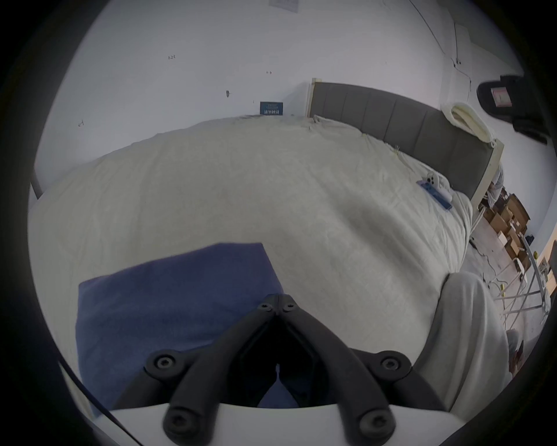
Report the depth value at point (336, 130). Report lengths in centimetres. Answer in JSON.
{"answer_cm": 72.7}

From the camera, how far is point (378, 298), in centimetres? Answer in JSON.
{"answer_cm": 16.7}

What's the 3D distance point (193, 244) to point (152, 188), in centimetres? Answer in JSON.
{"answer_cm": 18.9}

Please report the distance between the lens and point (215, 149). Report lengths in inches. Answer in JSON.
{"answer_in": 16.4}

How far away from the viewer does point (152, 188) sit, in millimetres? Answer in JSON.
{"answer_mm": 261}

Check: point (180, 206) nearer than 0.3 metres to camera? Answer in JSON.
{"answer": true}

